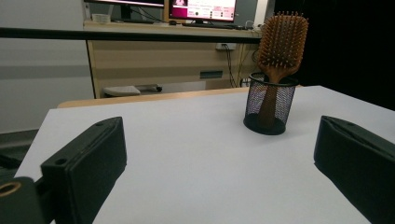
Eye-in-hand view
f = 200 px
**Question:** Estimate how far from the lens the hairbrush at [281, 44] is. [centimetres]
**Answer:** ~37.5 cm.

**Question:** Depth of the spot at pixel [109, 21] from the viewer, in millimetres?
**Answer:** ~1260 mm.

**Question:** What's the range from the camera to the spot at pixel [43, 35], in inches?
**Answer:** ~35.1 in.

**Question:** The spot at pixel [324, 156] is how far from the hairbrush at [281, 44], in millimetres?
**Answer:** ~339 mm.

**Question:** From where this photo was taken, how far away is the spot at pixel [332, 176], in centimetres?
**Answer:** ~8.2 cm.

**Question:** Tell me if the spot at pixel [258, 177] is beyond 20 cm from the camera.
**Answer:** Yes.

